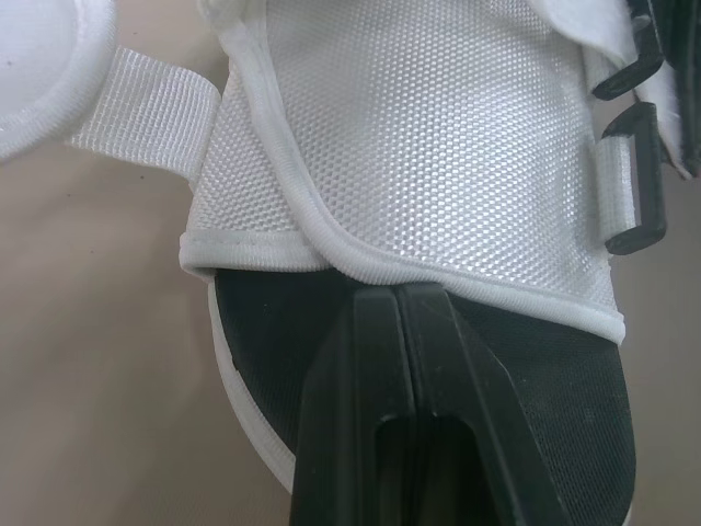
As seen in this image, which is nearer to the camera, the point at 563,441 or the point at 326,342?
the point at 326,342

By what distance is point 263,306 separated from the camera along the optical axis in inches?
3.73

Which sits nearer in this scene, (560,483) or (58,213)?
(560,483)

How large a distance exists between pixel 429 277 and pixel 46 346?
0.303 feet

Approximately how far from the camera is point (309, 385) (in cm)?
6.4

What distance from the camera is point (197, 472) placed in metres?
0.091

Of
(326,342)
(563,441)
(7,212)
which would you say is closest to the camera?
(326,342)

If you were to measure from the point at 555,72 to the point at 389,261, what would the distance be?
0.074 metres

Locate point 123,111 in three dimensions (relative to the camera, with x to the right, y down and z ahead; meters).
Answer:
(-0.055, -0.037, 0.103)

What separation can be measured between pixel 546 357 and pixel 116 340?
10.1 centimetres

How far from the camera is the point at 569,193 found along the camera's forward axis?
106 millimetres

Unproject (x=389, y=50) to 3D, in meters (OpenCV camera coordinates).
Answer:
(0.009, -0.051, 0.103)

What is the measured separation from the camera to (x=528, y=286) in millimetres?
93

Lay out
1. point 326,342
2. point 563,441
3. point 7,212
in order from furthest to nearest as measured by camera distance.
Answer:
point 7,212, point 563,441, point 326,342

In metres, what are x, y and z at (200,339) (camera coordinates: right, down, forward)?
(-0.037, 0.019, 0.106)

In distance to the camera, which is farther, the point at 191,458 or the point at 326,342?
the point at 191,458

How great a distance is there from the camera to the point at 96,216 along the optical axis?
4.81 inches

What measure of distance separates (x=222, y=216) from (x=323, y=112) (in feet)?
0.111

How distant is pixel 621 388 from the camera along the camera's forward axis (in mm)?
99

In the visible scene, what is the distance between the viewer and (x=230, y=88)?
4.43 inches

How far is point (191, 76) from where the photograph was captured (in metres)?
0.112

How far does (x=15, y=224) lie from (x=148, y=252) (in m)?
0.039

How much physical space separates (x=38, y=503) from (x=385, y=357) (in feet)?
0.268
